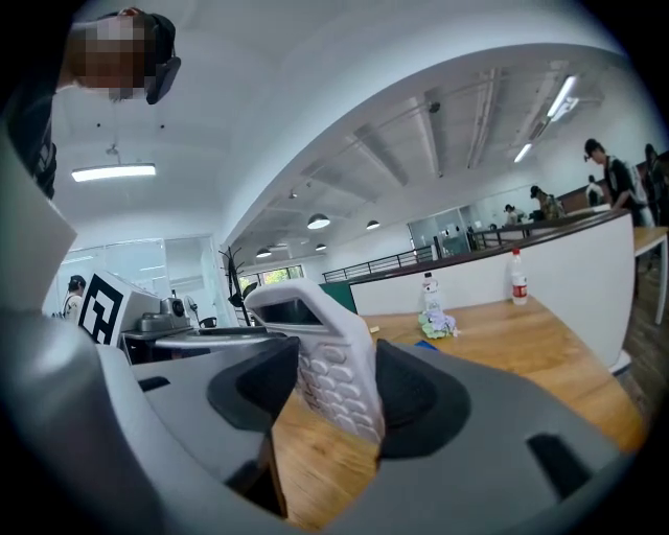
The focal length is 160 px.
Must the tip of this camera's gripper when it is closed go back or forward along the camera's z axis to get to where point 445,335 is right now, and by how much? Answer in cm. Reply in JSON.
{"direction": "forward", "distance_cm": 34.9}

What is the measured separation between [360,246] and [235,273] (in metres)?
4.456

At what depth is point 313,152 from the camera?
1167mm

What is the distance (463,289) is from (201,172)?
3.981 metres

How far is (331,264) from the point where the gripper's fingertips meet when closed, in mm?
6013

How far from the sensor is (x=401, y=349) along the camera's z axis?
70mm

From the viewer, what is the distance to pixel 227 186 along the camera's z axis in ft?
7.396

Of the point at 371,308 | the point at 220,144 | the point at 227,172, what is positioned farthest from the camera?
the point at 227,172

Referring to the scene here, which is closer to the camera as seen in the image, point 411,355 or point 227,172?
point 411,355

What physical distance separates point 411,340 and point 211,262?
3.609 m

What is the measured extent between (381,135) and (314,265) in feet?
15.036

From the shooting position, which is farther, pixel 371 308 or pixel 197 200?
pixel 197 200

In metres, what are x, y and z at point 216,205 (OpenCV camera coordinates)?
(-2.405, -1.197, 2.630)

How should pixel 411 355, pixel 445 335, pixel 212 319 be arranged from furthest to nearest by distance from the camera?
pixel 212 319 → pixel 445 335 → pixel 411 355

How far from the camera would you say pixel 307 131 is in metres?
1.058

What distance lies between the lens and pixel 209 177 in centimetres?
236.6

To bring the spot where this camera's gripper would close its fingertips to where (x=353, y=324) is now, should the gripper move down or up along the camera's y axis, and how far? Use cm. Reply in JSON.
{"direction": "up", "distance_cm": 2.0}

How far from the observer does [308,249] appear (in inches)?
230.92

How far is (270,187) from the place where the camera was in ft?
4.968

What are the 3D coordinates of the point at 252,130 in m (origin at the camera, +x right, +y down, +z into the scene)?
(-1.142, -1.840, 1.611)

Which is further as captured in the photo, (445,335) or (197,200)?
(197,200)

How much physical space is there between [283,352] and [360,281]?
87.2 cm

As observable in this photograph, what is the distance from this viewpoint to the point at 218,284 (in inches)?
103.30

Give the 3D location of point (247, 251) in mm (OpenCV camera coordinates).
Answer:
(-3022, -450, 4944)

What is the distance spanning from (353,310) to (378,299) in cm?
20.3

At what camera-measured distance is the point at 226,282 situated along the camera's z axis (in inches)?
105.79

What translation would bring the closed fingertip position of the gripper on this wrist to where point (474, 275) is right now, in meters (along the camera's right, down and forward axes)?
(0.613, -0.005, 0.455)
